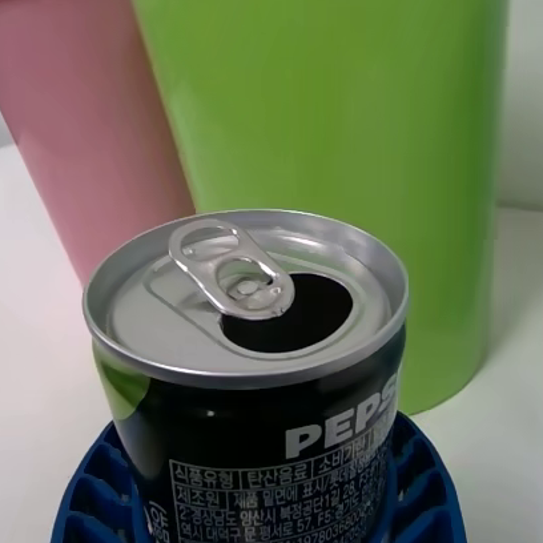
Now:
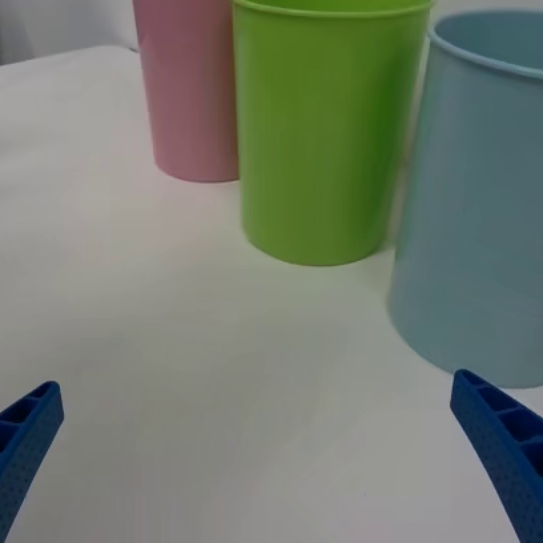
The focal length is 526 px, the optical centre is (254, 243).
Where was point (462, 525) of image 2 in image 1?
out of view
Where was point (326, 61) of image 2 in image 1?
[351, 29]
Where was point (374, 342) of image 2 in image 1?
out of view
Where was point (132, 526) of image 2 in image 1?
out of view
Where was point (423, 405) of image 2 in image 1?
out of view
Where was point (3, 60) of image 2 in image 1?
out of view
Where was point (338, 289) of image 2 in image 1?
[459, 446]
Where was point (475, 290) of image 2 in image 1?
out of view
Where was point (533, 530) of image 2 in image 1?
on the gripper
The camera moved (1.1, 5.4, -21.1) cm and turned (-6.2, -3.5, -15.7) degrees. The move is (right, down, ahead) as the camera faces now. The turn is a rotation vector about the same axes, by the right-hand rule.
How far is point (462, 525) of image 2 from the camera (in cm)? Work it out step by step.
Same point in image 1: out of view, so can't triangulate
Depth: about 29.4 cm
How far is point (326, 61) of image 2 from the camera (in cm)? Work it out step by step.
Same point in image 1: (351, 29)
Lens distortion: small
Corrected for the turn = (351, 29) rotated by (6.2, 3.5, 15.7) degrees = (456, -2)
Shift in x = 456 - 326 = 130 px
Pixels from centre = 456 - 254 = 202 px
Depth = (focal length * move right - pixels from centre * move ahead) / shift = (526 * 1.1 - 202 * (-21.1)) / 130 = (578.6 - (-4262.2)) / 130 = 4840.8 / 130 = 37.2 cm
